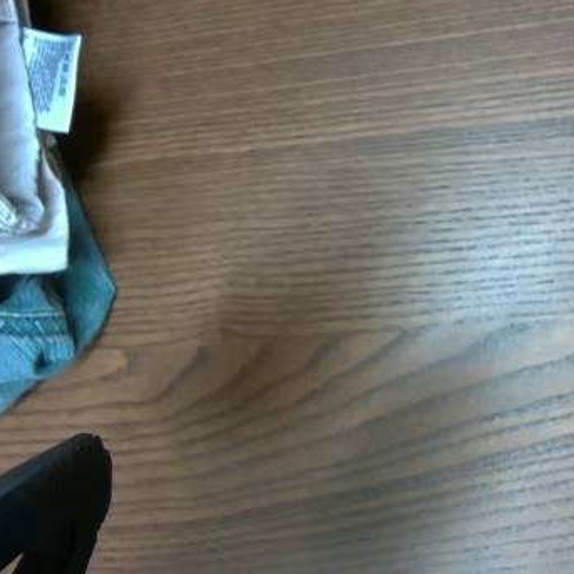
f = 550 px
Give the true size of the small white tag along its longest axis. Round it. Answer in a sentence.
From one end to the other, the small white tag is roughly 4 centimeters.
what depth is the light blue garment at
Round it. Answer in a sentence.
The depth at the light blue garment is 21 centimeters.
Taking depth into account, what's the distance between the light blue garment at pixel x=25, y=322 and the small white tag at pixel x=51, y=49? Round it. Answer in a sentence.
The vector from the light blue garment at pixel x=25, y=322 to the small white tag at pixel x=51, y=49 has a length of 10 centimeters.
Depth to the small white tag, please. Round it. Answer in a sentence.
The small white tag has a depth from the camera of 20 centimeters.
